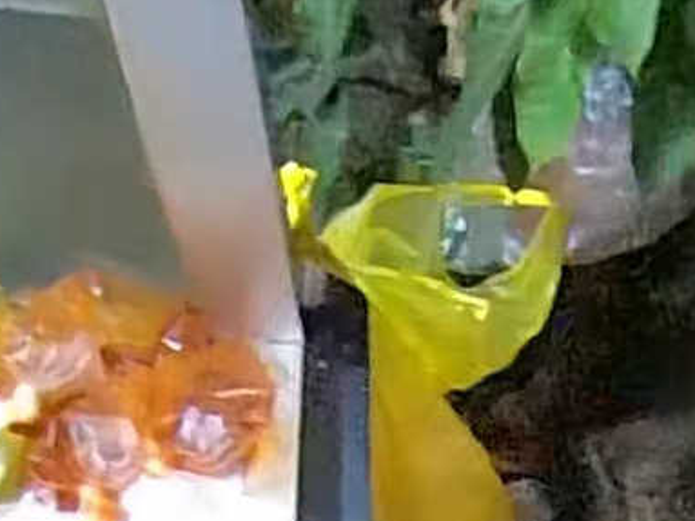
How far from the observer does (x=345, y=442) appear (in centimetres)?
62.5

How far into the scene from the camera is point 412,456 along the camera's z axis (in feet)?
2.745

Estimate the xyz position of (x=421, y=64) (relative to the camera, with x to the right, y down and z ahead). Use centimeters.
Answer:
(6.3, -16.6, 109.1)

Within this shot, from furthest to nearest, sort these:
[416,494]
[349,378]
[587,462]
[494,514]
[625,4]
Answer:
[587,462]
[494,514]
[416,494]
[625,4]
[349,378]

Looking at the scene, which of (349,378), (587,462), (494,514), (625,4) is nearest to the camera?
(349,378)

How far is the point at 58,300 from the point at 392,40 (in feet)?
1.752

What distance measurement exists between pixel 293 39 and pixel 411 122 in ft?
0.410

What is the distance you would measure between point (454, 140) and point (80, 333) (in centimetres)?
56.5

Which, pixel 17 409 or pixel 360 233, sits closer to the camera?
pixel 17 409

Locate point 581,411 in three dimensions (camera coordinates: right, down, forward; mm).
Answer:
(271, 175, 1448)

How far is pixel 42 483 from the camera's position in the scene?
57.5cm

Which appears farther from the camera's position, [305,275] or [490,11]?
[490,11]

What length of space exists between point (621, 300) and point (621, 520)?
31.2 cm

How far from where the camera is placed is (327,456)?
609mm

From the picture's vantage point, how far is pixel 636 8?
71.8cm

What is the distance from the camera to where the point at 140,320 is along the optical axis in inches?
24.23

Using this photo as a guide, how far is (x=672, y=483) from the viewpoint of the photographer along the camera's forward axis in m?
1.485

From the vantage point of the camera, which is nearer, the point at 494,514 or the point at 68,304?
the point at 68,304

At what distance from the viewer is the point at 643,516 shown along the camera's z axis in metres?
1.479

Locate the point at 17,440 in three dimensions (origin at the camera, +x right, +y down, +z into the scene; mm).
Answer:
(-152, 83, 575)

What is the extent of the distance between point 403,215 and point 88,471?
405 millimetres

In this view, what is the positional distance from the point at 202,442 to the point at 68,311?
3.70 inches

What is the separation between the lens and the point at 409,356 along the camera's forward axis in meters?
0.759
